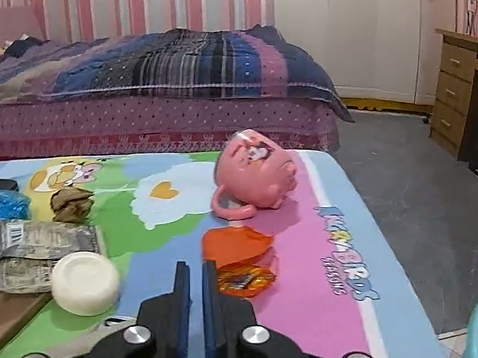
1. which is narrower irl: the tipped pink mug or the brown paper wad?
the brown paper wad
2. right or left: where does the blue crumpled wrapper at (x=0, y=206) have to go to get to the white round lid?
right
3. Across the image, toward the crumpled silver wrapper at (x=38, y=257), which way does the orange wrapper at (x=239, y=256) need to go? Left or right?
left
